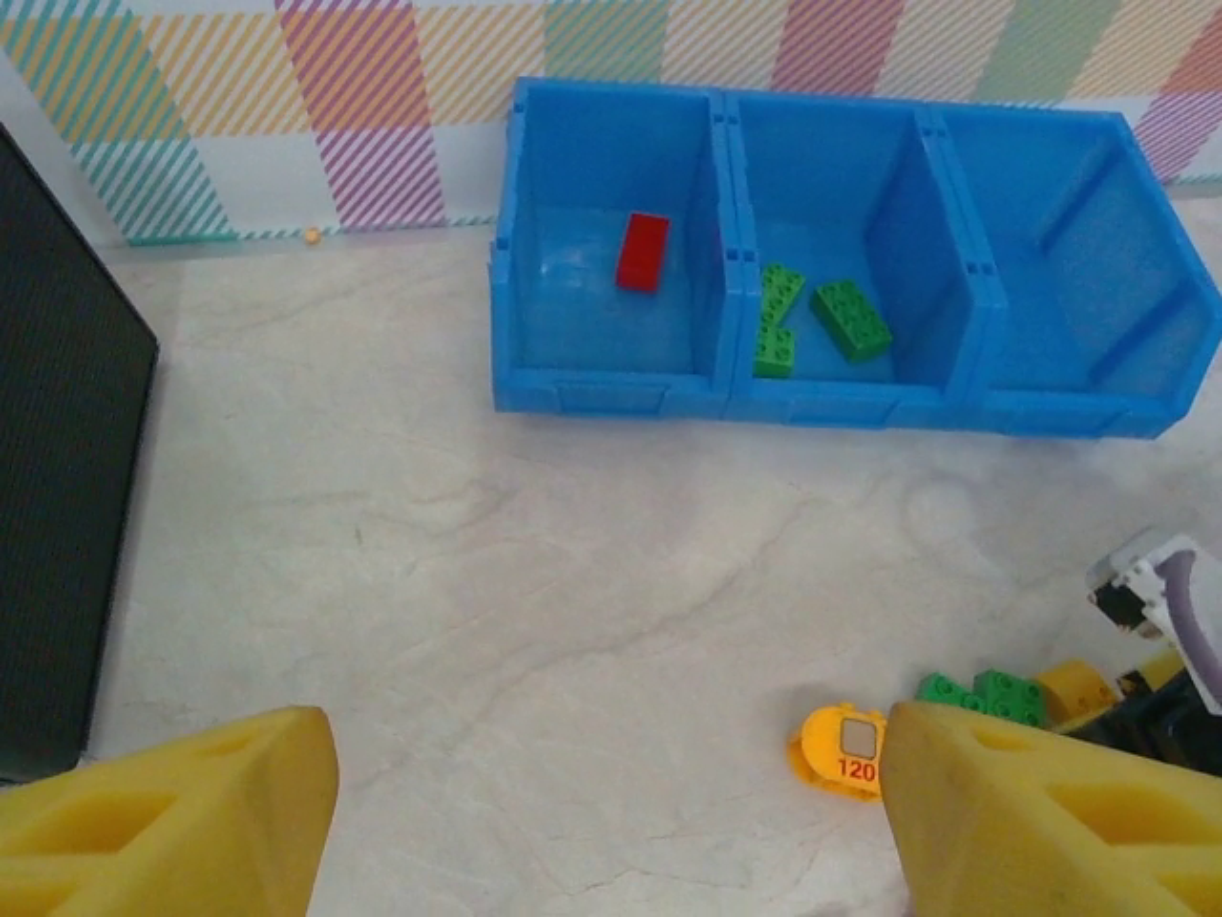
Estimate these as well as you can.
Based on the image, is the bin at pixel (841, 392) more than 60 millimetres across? yes
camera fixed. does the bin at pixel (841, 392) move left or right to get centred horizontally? left
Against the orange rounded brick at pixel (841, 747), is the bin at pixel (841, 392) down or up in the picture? up
